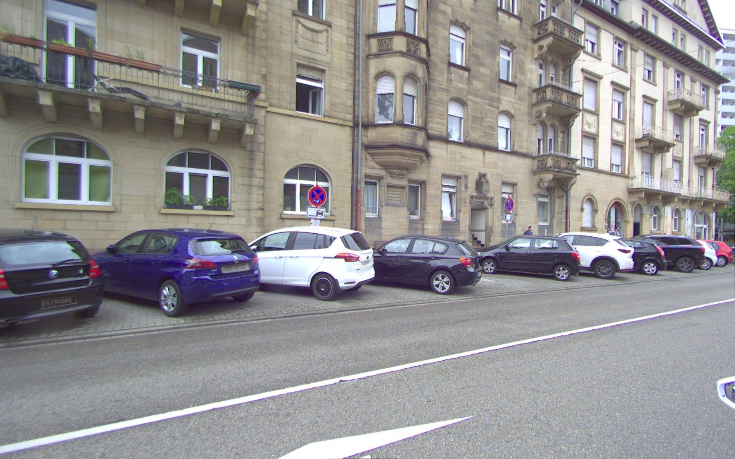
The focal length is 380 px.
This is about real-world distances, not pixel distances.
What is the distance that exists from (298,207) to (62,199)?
7.13 meters

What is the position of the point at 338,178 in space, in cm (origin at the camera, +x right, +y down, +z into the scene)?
(-127, -210, 1516)

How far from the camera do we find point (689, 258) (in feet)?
58.7

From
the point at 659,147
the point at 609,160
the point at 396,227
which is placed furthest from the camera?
the point at 659,147

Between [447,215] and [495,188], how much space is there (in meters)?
3.44

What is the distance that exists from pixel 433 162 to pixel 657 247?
10.3 m

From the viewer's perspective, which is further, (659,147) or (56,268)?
(659,147)

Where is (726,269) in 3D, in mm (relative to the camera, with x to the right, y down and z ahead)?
(17312, 1744, 18332)

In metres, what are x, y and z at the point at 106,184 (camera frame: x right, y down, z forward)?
(-7.77, -1.34, 11.12)

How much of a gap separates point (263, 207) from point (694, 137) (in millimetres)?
39221

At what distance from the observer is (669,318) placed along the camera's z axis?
7.03 m

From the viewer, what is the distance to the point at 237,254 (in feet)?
23.3

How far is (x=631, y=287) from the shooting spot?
37.6 feet

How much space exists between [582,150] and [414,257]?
20077 mm

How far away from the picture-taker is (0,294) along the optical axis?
4.96 meters

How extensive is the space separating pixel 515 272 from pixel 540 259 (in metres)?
0.99

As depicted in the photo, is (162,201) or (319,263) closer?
(319,263)

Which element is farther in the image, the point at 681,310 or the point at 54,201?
the point at 54,201

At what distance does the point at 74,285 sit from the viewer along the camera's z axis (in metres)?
5.69

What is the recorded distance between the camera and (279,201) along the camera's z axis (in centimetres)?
1390

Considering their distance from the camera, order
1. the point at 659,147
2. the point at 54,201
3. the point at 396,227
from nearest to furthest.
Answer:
the point at 54,201 < the point at 396,227 < the point at 659,147

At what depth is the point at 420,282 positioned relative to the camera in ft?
35.4

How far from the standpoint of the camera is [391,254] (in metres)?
10.4
